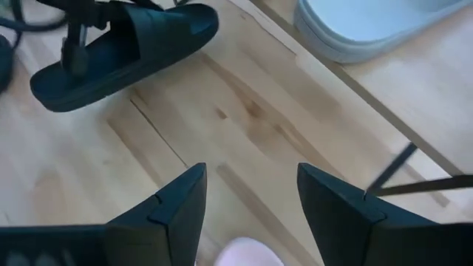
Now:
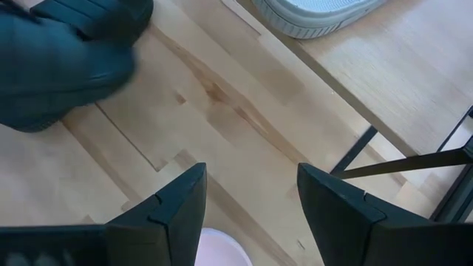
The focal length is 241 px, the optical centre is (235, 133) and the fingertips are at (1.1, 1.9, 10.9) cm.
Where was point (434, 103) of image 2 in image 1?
out of view
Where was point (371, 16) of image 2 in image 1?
[411, 42]
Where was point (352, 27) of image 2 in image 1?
[393, 52]
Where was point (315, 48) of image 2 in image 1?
[356, 70]
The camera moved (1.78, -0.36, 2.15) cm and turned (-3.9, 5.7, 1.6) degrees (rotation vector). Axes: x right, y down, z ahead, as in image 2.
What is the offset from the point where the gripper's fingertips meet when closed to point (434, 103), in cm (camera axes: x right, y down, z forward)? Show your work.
Same point in image 1: out of view, so can't triangulate
Depth by eye ≈ 18.0 cm
Right of the camera ≈ 15.1 cm
Down from the camera ≈ -2.3 cm
Offset = (right, down, depth) - fingertips = (15.1, -2.3, 18.0) - (1.1, 1.9, 10.9) = (14.0, -4.2, 7.1) cm
Would closing now pinch that exact spot? no
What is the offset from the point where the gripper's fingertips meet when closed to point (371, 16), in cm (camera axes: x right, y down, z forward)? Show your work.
Same point in image 1: (411, 42)
Lens distortion: small
Corrected for the turn = (411, 42) rotated by (3.9, -5.7, -1.6) degrees = (378, 25)
Shift in y = 25 - 16 = 9 px, too small to triangulate
Depth by eye ≈ 19.3 cm
Right of the camera ≈ 11.0 cm
Down from the camera ≈ -9.5 cm
Offset = (right, down, depth) - fingertips = (11.0, -9.5, 19.3) - (1.1, 1.9, 10.9) = (9.9, -11.4, 8.4) cm
Would closing now pinch that exact spot? no
